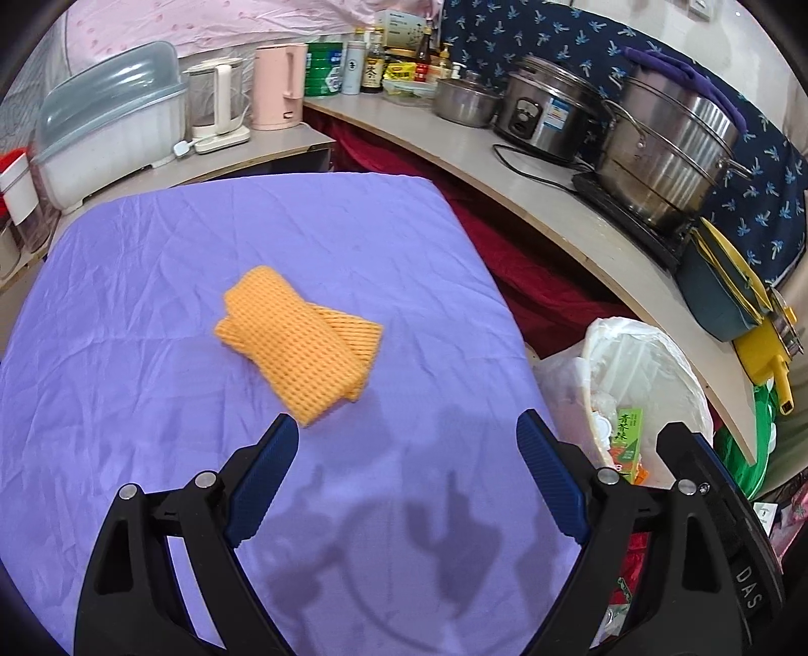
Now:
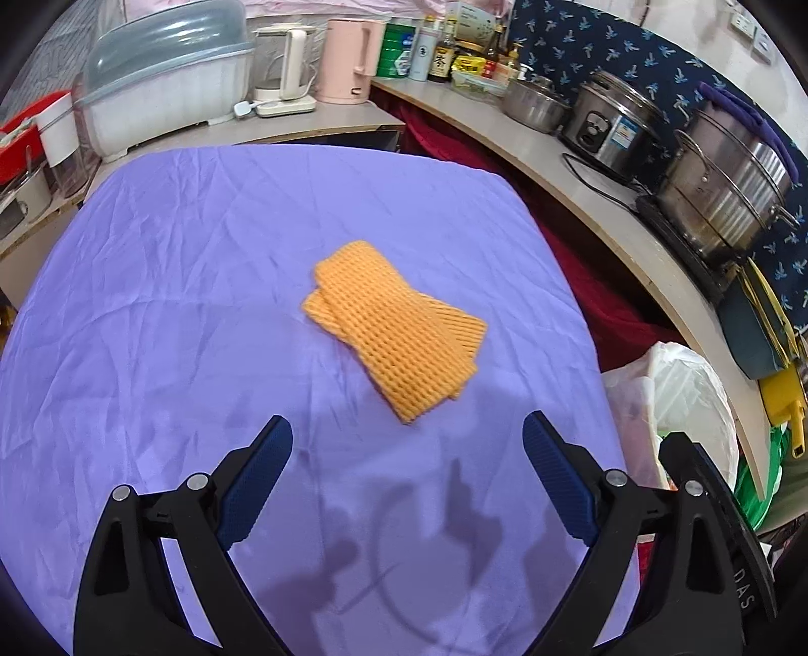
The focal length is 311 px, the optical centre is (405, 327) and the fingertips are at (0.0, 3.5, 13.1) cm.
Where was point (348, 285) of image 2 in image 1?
[249, 308]
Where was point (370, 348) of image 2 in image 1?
[266, 362]
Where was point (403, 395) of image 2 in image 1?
[297, 401]
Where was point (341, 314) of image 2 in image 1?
[244, 334]
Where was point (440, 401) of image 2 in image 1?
[333, 405]
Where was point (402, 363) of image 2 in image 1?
[293, 372]
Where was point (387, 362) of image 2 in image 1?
[280, 372]
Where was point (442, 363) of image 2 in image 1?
[329, 369]
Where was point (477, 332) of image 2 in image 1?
[372, 335]
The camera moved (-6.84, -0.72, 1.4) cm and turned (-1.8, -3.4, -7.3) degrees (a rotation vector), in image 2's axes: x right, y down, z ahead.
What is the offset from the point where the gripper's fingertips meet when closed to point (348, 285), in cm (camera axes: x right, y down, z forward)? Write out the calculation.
Match in image 1: (249, 308)
Lens distortion: too large to triangulate
Depth by eye: about 22.3 cm
Right of the camera = (x - centre x) * depth / focal length = (348 - 405) * 22.3 / 311 = -4.1 cm
Down from the camera = (y - centre y) * depth / focal length = (285 - 327) * 22.3 / 311 = -3.0 cm
From the fingertips = (right, down, depth) - fingertips = (-4.1, -3.0, 22.3) - (0.0, 3.5, 13.1) = (-4.1, -6.5, 9.2) cm
Would the fingertips close on that exact spot? no
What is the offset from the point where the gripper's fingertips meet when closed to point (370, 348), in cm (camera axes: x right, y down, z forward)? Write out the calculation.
Match in image 1: (266, 362)
Lens distortion: too large to triangulate
Depth by eye: about 20.6 cm
Right of the camera = (x - centre x) * depth / focal length = (370 - 405) * 20.6 / 311 = -2.3 cm
Down from the camera = (y - centre y) * depth / focal length = (348 - 327) * 20.6 / 311 = 1.4 cm
From the fingertips = (right, down, depth) - fingertips = (-2.3, 1.4, 20.6) - (0.0, 3.5, 13.1) = (-2.3, -2.1, 7.5) cm
Would the fingertips close on that exact spot? no
